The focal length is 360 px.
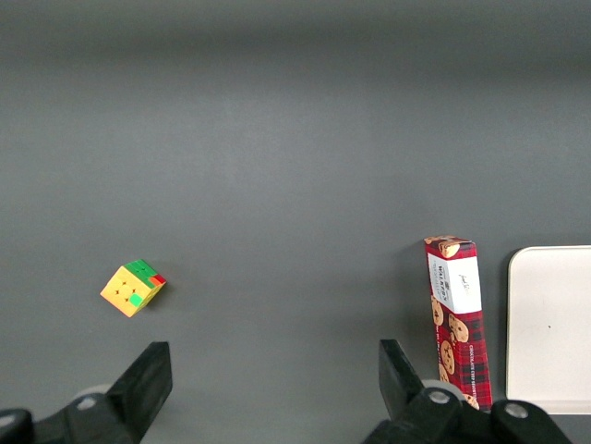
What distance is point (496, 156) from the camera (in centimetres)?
53.4

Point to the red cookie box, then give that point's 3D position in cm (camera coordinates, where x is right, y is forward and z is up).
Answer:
(454,315), at (20.8, 47.3, -11.8)

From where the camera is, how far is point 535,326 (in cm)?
55.2

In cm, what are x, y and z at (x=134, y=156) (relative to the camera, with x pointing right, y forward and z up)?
(-25.7, 55.9, 11.0)

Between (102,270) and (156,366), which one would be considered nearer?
(156,366)

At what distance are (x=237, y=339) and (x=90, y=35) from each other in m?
0.525

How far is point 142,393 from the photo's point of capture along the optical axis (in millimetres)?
123

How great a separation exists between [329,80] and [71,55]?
39.9 centimetres

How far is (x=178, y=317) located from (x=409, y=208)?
40.6 cm

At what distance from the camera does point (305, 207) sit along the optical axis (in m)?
0.554

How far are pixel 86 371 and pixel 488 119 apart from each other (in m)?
0.756

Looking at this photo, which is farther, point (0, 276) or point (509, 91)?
point (0, 276)

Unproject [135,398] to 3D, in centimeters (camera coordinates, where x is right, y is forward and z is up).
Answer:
(-5.4, 11.8, -5.7)

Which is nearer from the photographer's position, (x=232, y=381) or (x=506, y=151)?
(x=506, y=151)

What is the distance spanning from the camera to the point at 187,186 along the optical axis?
55.9 cm

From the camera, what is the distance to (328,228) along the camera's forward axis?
1.823 feet

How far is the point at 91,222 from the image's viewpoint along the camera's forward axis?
572mm

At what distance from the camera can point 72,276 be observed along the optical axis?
581 millimetres
